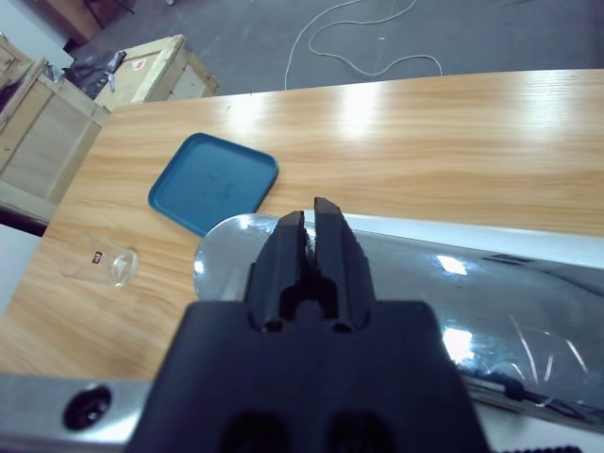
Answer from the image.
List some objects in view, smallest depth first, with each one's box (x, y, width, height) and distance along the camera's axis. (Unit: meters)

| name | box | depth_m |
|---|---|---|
| clear glass cup | [59, 232, 80, 55] | 0.437 |
| blue rectangular tray | [148, 133, 130, 103] | 0.456 |
| wooden crate | [0, 60, 109, 163] | 0.890 |
| wooden crate | [95, 35, 124, 75] | 1.170 |

